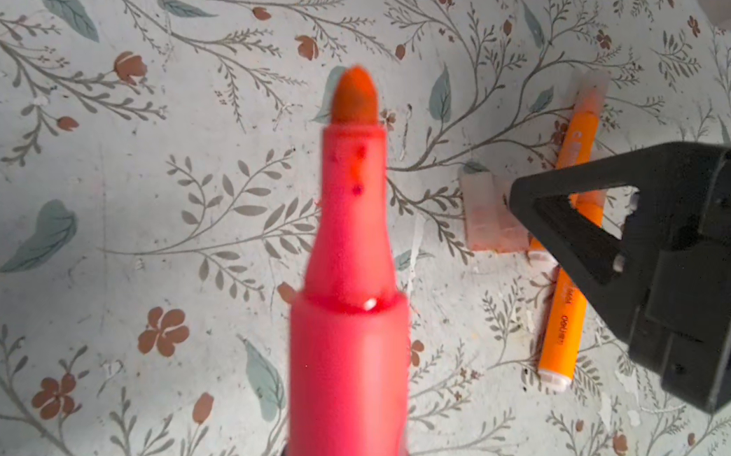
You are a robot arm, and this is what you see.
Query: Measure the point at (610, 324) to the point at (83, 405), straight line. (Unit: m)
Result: About 0.181 meters
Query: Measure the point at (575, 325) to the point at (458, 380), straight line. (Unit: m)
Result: About 0.070 meters
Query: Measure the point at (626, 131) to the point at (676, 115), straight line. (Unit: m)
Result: About 0.065 meters
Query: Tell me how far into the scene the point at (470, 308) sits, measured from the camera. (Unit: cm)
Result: About 23.7 centimeters
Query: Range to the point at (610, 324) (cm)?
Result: About 17.6 centimeters
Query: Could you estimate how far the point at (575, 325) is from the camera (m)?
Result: About 0.250 meters
